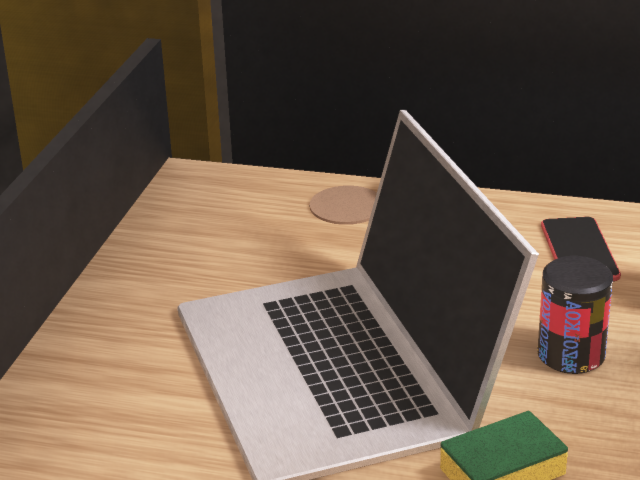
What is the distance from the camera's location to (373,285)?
1618mm

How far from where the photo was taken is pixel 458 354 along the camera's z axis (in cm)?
141.8

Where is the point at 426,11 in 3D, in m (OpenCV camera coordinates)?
(0.163, -0.349, 2.093)

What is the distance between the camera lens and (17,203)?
150.2cm

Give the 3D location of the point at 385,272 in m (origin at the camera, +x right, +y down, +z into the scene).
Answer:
(0.076, 0.038, 1.589)

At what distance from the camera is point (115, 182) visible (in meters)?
1.770

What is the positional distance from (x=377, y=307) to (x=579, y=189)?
0.705 meters

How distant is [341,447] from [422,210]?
11.50 inches

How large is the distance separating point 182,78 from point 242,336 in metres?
1.158

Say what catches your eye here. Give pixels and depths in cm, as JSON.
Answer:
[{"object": "phone", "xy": [579, 240], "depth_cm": 171.1}, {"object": "coaster", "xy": [343, 204], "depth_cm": 181.5}]

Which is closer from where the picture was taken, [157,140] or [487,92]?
[157,140]

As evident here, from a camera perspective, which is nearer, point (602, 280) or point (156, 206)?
point (602, 280)

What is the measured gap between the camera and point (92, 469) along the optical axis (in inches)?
54.05

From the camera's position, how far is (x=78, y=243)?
65.94 inches

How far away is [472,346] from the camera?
1.393 meters

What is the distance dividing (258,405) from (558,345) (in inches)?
12.90

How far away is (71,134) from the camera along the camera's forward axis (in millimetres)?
1628

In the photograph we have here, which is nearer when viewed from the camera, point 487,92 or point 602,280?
point 602,280
